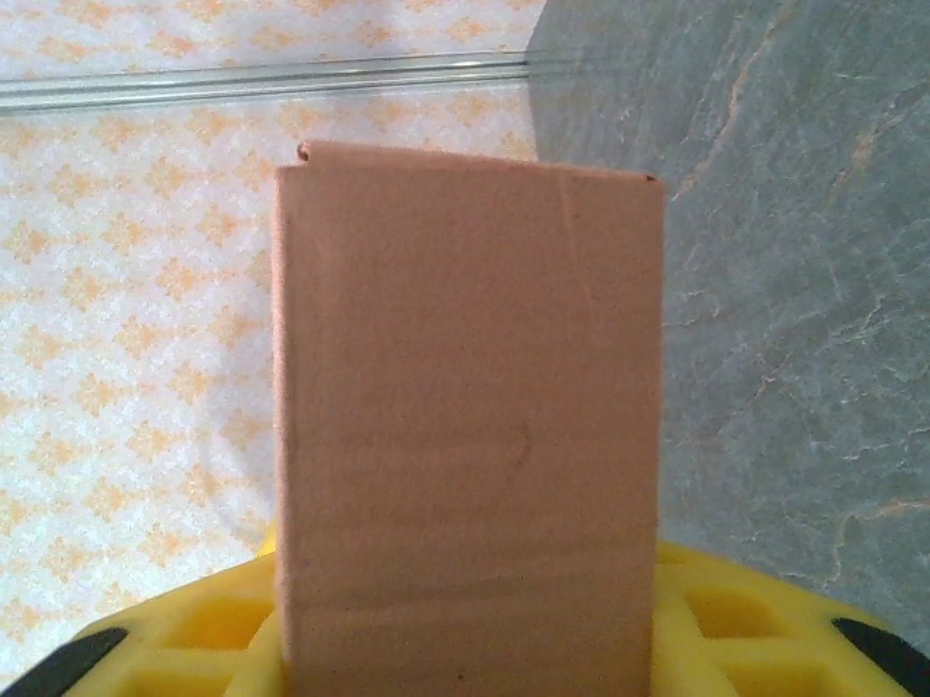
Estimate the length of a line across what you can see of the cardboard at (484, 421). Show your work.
True size ~ 4.1 cm
Edge pixels: (279, 418), (658, 424)
Apparent size = sqrt((658 - 279)**2 + (424 - 418)**2) = 379 px
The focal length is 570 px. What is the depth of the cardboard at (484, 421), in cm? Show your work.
Distance = focal length * true size / apparent size = 570 * 4.1 / 379 = 6.2 cm
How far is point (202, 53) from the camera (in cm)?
72.9
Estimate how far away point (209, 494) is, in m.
0.779
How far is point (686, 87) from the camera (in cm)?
41.9
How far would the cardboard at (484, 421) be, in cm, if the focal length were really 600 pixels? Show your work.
Distance = focal length * true size / apparent size = 600 * 4.1 / 379 = 6.5 cm
